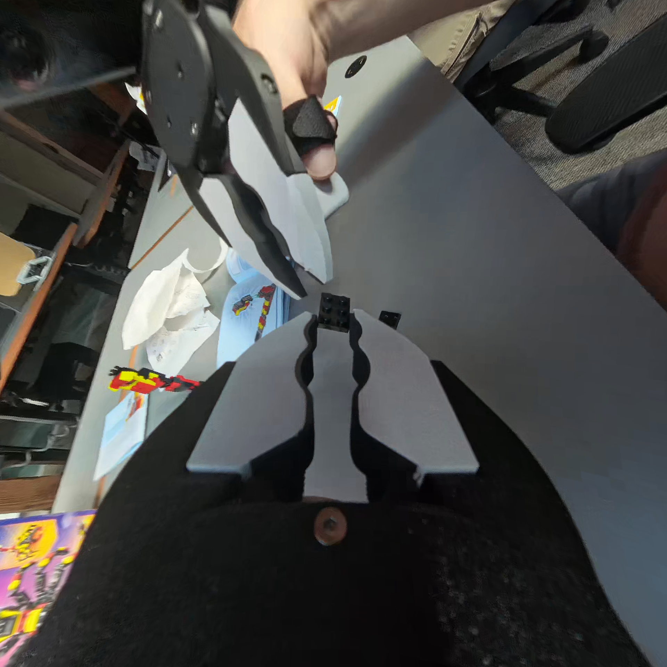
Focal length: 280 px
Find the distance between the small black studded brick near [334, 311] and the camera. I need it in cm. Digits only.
15
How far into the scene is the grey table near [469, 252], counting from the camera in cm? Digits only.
20
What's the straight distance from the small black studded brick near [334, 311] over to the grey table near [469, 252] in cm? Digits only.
12
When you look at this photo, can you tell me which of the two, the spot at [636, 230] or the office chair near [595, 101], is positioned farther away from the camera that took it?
office chair near [595, 101]
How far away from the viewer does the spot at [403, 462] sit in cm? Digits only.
6
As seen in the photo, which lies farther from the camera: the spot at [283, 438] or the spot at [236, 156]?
spot at [236, 156]
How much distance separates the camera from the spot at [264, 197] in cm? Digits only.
15
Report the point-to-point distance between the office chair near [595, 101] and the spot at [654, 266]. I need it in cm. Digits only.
25
